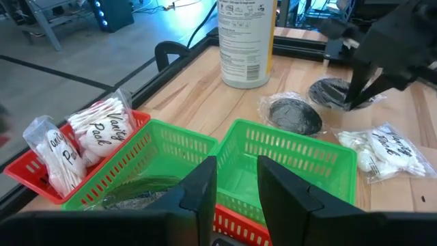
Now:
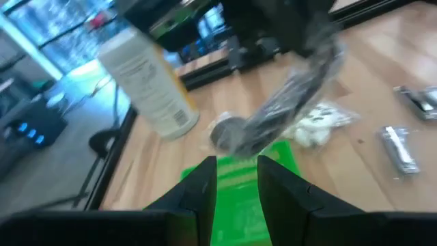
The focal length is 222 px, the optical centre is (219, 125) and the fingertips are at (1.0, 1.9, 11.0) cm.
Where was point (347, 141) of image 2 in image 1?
[408, 190]
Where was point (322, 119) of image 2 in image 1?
[398, 155]
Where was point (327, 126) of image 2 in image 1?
[398, 165]
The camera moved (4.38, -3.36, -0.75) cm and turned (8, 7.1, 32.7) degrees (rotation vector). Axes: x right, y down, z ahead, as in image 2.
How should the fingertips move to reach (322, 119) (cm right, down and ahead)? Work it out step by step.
In image 1: (398, 155)
Lens distortion: small
With the camera's turn undone = (398, 155) rotated by (-8, -7.1, -32.7) degrees = (355, 95)
Disparity in x = 355 - 322 = 33 px
Pixels from centre = 355 - 219 = 136 px
Depth = (focal length × move right - pixels from centre × move ahead) / disparity = (222 × 4.38 - 136 × (-0.75)) / 33 = (972.36 - (-102)) / 33 = 1074.36 / 33 = 32.6 cm
Right of the camera = (x - centre x) × depth / focal length = (322 - 219) × 32.6 / 222 = 15.1 cm
Down from the camera = (y - centre y) × depth / focal length = (119 - 125) × 32.6 / 222 = -0.9 cm
From the fingertips = (right, down, depth) - fingertips = (15.1, -0.9, 32.6) - (1.0, 1.9, 11.0) = (14.1, -2.8, 21.6) cm
Between the fingers? no
